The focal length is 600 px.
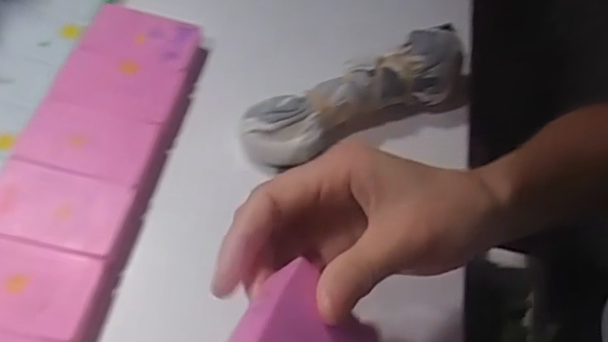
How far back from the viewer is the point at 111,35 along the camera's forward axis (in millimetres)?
385

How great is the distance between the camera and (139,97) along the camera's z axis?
36.2 cm

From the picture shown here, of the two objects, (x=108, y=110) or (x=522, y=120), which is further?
(x=522, y=120)

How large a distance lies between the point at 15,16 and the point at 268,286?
281 mm

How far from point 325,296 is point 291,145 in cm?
15.4

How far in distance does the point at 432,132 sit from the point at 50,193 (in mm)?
237

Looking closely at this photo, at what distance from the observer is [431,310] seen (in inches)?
12.92

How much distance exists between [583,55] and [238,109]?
0.641m

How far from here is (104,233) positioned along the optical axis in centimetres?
31.0

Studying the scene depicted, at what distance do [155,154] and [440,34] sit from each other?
0.628ft

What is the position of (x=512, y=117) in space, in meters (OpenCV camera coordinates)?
(0.376, -0.096, 1.076)

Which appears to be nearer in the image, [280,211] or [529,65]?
[280,211]

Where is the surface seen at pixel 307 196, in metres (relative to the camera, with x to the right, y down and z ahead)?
(0.001, 0.010, 0.245)

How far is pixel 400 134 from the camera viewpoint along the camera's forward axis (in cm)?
39.0

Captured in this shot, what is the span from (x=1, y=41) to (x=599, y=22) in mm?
951

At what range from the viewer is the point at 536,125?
110.7 centimetres

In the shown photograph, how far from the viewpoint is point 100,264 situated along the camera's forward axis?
0.986 feet

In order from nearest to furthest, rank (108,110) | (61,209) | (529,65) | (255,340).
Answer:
(255,340) < (61,209) < (108,110) < (529,65)

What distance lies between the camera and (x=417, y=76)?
37.4 cm

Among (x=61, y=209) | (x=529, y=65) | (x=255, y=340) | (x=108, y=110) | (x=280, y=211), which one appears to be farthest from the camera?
(x=529, y=65)

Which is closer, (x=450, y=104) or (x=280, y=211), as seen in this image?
(x=280, y=211)

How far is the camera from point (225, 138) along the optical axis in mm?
817

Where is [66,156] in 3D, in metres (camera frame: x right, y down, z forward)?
(-0.132, -0.008, 0.331)
